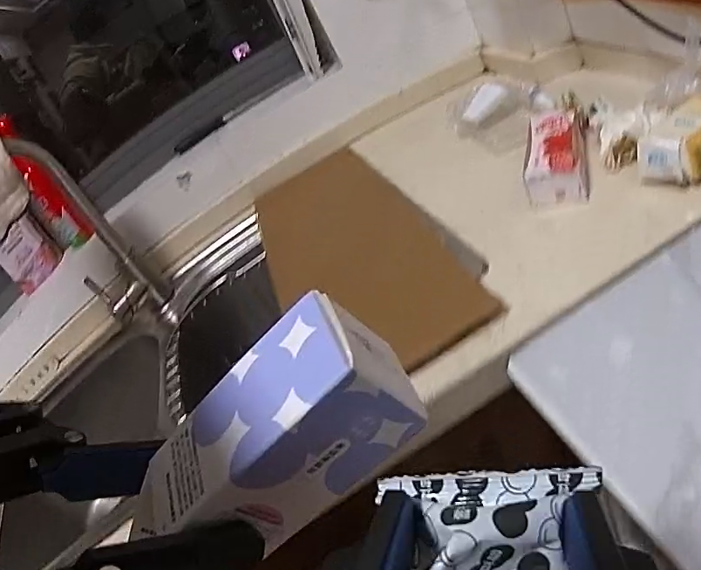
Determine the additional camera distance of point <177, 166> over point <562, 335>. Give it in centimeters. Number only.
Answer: 47.7
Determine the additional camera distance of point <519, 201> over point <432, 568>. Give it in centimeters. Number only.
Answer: 37.9
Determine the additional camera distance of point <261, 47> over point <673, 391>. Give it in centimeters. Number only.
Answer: 57.9
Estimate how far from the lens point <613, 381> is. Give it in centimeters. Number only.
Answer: 29.6
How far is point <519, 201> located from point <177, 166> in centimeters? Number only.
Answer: 56.6
